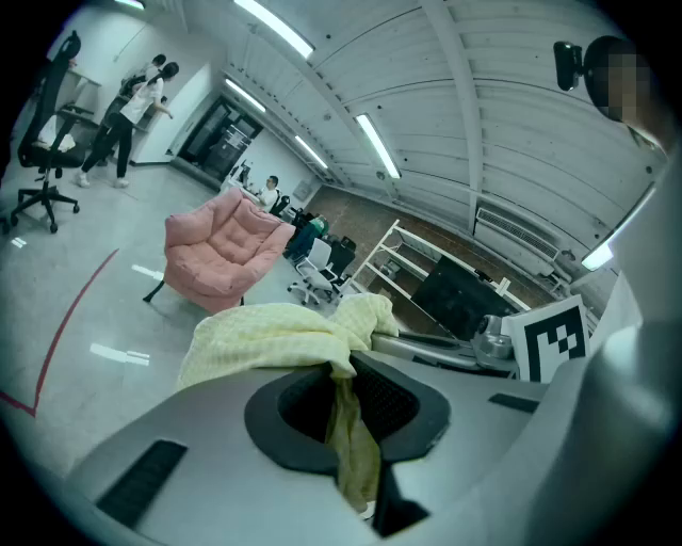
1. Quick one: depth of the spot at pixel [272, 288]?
2.01 m
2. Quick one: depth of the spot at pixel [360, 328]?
0.14 m
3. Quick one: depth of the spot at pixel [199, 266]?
0.73 m
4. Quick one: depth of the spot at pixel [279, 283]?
2.27 m
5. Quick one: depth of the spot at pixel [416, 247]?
3.00 m
